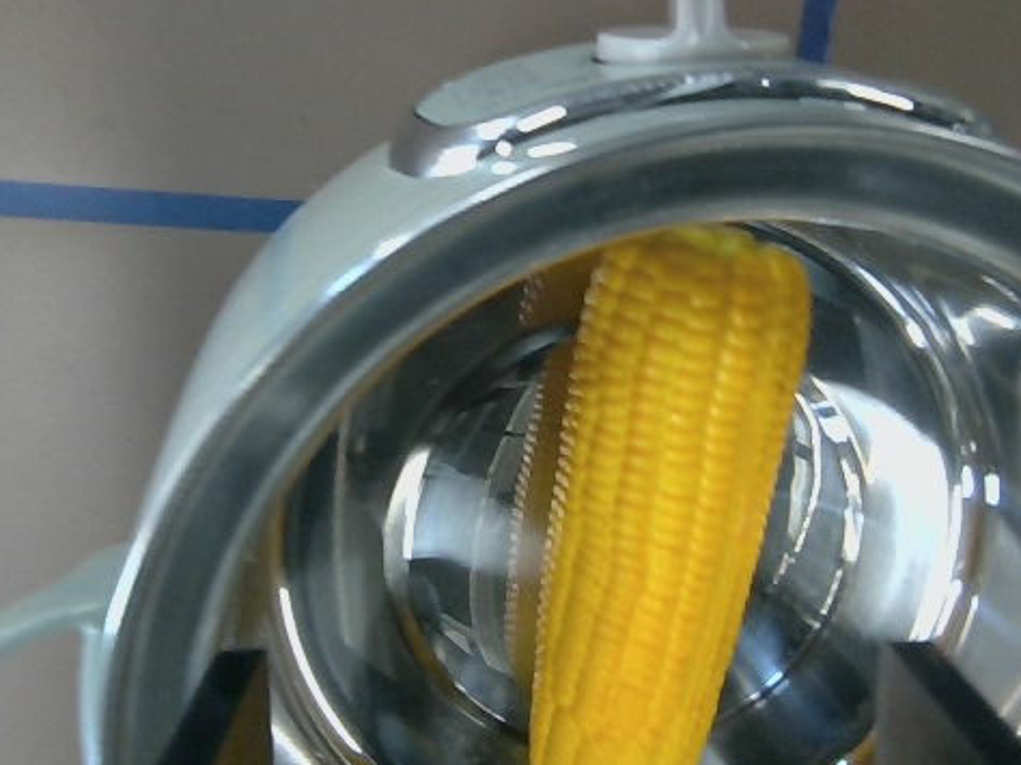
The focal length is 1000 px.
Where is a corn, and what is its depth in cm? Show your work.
Location: (690, 345)
Opposite edges: (553, 510), (757, 551)
Size in pixels = sqrt((757 - 553)**2 + (551 - 510)**2) = 208 px
Actual size ~ 4.8 cm
Distance from the camera = focal length * actual size / size in pixels = 1000 * 4.8 / 208 = 23.1 cm
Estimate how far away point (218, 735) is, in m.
0.12
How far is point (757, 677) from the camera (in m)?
0.28
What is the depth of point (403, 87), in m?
0.28
